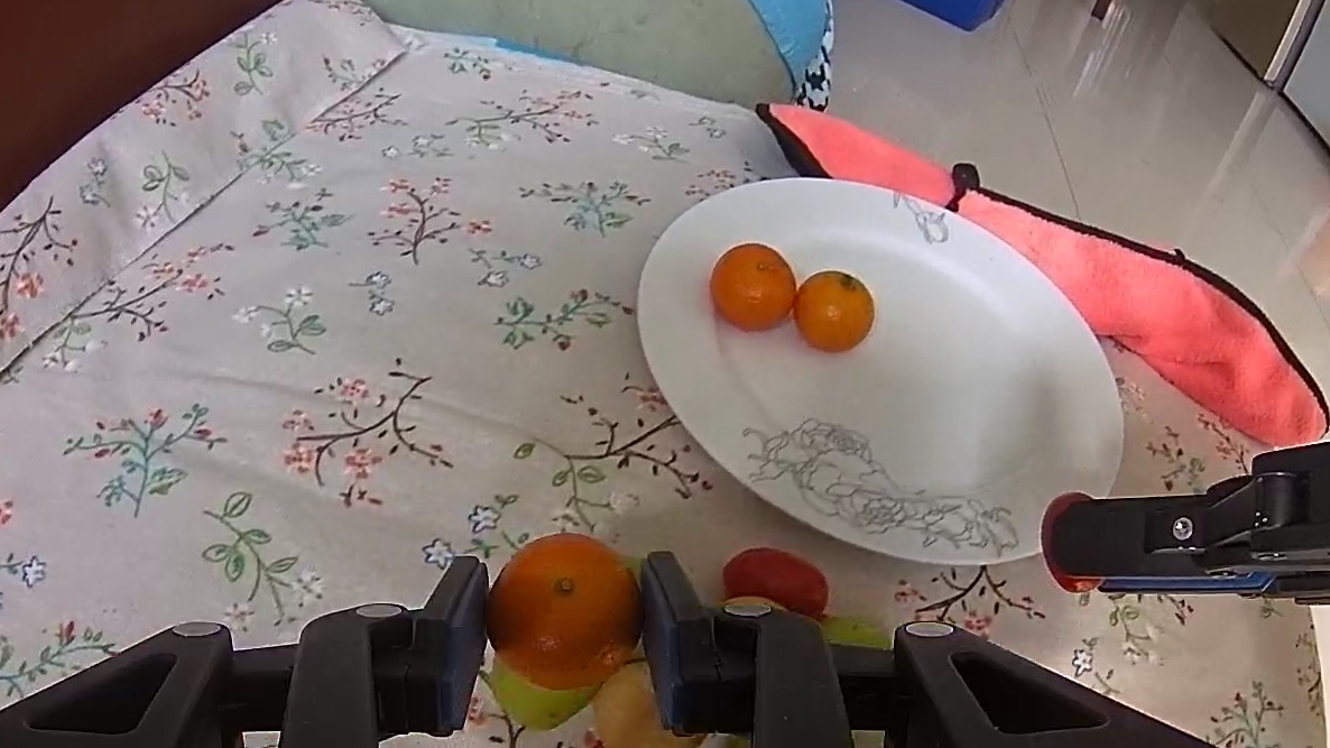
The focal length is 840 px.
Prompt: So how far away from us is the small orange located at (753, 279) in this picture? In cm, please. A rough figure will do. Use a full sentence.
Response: From the lens, the small orange located at (753, 279) is about 30 cm away.

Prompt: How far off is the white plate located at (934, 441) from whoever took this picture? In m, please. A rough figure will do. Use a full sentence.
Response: From the viewpoint of this photo, the white plate located at (934, 441) is 0.29 m away.

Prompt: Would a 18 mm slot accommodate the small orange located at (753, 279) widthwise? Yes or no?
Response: no

